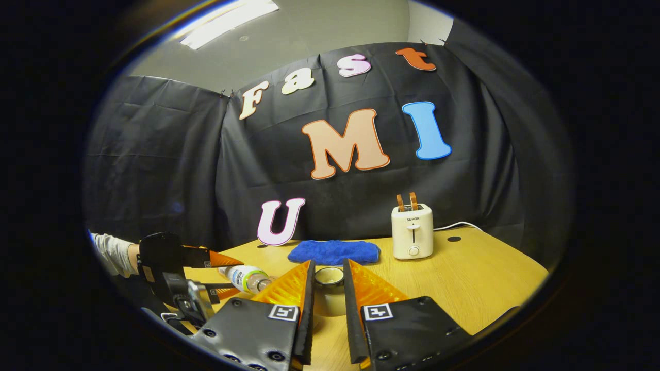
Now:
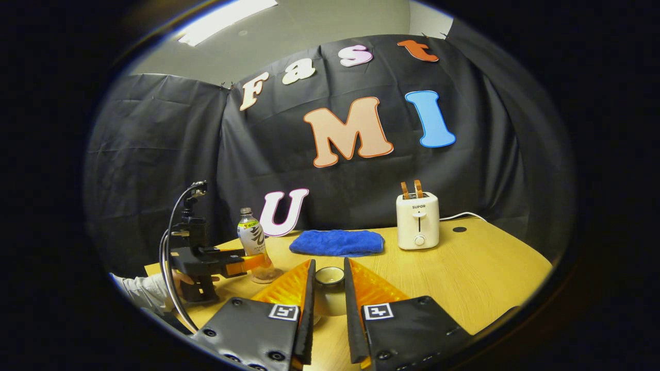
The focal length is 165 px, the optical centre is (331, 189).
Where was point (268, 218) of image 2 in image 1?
[265, 227]
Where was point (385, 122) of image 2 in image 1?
[382, 134]
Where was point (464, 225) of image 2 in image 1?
[459, 235]
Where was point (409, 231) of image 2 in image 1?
[404, 242]
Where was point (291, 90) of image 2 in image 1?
[290, 100]
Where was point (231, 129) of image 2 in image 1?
[230, 138]
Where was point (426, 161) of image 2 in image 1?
[422, 172]
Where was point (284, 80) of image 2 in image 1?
[284, 90]
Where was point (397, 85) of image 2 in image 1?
[395, 96]
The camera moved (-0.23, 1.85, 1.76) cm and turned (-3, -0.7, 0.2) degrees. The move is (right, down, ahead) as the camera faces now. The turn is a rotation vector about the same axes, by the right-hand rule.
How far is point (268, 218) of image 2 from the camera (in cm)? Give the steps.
In image 1: (265, 227)
Lens distortion: too large to triangulate
Depth ≈ 81.7 cm
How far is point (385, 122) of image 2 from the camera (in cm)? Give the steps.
In image 1: (382, 134)
Lens distortion: too large to triangulate
Depth ≈ 65.8 cm
